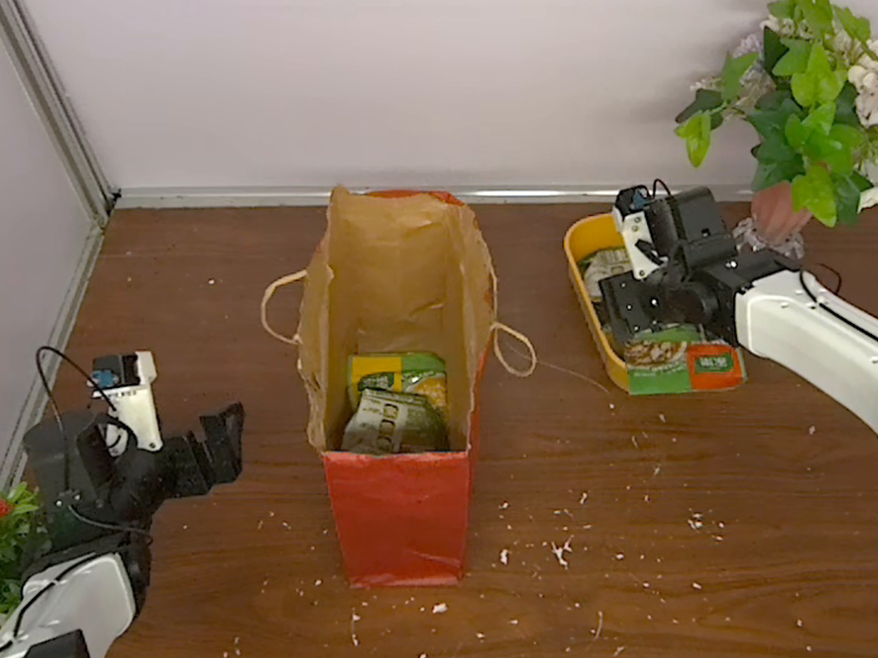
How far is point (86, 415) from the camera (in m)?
0.72
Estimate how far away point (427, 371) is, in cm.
103.5
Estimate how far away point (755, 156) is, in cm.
94.2
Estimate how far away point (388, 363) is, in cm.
105.1
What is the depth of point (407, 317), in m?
1.04
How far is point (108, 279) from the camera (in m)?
1.17
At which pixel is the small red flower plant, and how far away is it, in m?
(3, 538), 0.757 m
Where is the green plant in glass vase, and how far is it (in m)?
(814, 89), 0.888 m
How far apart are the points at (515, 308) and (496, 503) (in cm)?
26.7
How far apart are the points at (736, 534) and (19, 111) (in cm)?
97.7
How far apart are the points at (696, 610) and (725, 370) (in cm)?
25.1
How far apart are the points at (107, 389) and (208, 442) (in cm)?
10.1
